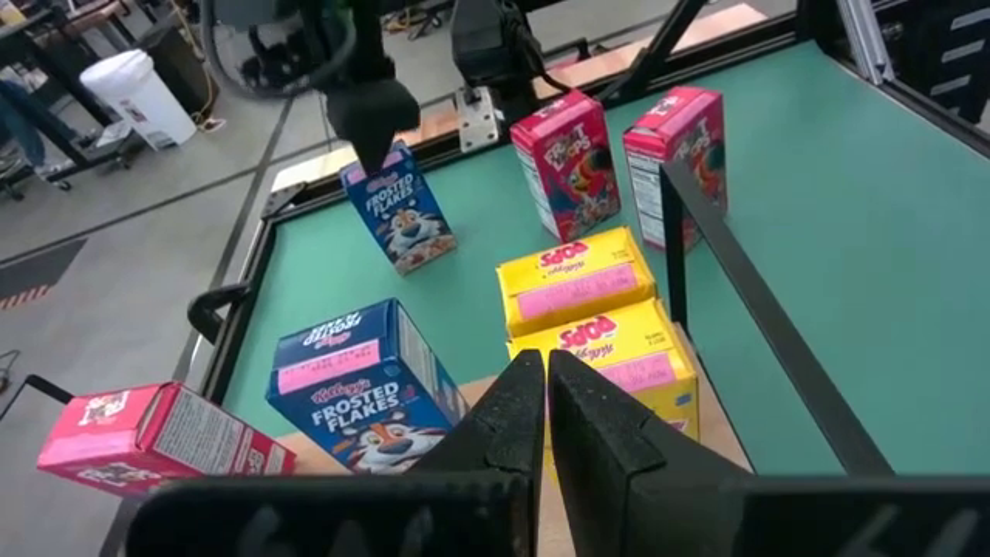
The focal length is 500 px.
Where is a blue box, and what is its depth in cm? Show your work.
Position in the image: (362, 389)
Opposite edges: (304, 431), (427, 346)
Size in pixels = √((427 − 304)² + (431 − 346)²) = 150 px
True size ≈ 7.9 cm
Distance from the camera = focal length × true size ÷ size in pixels = 500 × 7.9 ÷ 150 = 26.3 cm
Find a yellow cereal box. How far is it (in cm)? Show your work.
Position in the image: (585, 277)
Opposite edges: (504, 301), (643, 260)
Size in pixels = √((643 − 504)² + (301 − 260)²) = 145 px
True size ≈ 6.7 cm
Distance from the camera = focal length × true size ÷ size in pixels = 500 × 6.7 ÷ 145 = 23.1 cm
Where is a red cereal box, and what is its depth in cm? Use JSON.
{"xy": [678, 132], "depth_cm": 36.3}
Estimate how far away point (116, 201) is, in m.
3.212
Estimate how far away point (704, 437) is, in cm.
29.0
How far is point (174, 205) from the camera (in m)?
2.923
